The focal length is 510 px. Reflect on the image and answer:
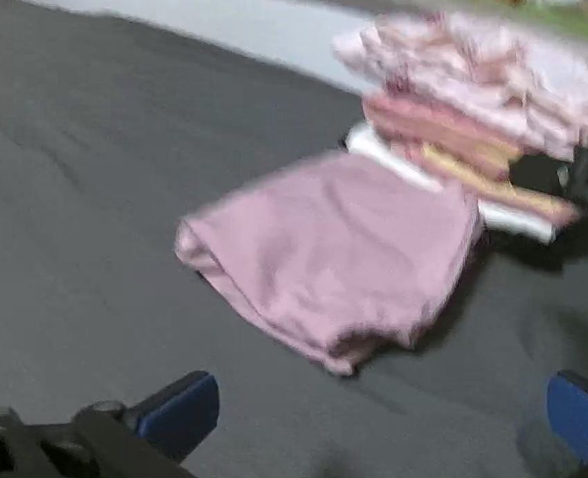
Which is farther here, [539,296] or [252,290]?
[539,296]

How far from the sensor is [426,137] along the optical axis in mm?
362

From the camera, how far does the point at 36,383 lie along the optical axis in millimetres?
238

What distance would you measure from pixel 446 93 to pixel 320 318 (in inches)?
7.42

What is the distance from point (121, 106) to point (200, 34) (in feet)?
0.973

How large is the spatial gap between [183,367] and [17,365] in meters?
0.097

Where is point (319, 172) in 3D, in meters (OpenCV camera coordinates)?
(0.017, -0.046, 0.349)

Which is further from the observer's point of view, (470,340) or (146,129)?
(146,129)

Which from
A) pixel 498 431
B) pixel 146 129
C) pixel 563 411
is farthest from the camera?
pixel 146 129

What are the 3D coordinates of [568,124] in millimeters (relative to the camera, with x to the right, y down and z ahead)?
(173, -75, 287)

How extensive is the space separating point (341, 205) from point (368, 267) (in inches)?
2.14

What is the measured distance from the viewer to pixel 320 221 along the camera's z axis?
0.305 m

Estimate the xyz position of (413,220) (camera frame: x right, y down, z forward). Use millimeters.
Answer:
(75, -12, 316)

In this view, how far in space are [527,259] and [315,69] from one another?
1.321ft

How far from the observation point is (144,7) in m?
0.845

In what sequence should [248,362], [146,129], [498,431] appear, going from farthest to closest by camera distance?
[146,129] → [248,362] → [498,431]

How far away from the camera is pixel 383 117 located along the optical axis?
378 millimetres

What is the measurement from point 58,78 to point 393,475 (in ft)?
2.065

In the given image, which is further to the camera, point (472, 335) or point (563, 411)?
point (472, 335)

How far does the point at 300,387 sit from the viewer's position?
0.250 metres

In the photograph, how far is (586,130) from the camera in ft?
0.915

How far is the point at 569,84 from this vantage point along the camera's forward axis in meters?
0.311

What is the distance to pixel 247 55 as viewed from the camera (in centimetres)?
66.7
